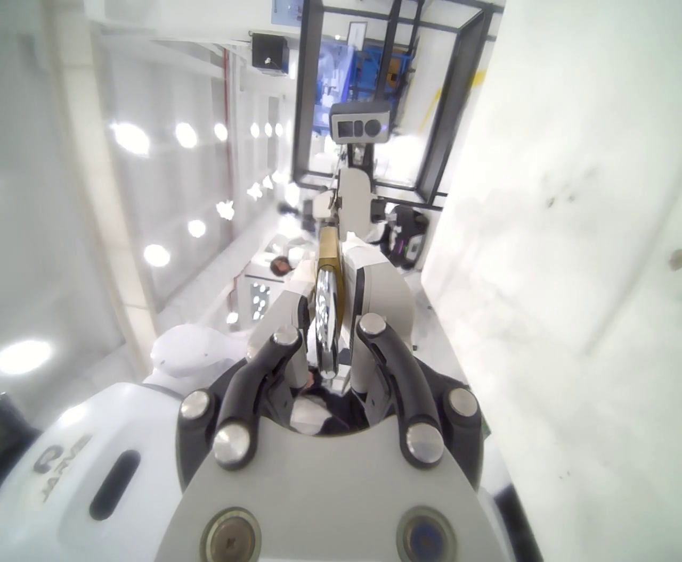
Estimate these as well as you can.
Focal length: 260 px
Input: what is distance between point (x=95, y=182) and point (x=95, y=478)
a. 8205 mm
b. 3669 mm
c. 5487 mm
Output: b
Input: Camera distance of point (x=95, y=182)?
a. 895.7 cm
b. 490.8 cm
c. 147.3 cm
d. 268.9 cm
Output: d
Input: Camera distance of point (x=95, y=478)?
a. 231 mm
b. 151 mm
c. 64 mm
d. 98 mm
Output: a
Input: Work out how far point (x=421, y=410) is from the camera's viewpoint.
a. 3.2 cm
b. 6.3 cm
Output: b
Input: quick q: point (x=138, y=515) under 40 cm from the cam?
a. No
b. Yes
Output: b
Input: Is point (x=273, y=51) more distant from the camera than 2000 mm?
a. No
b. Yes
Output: b
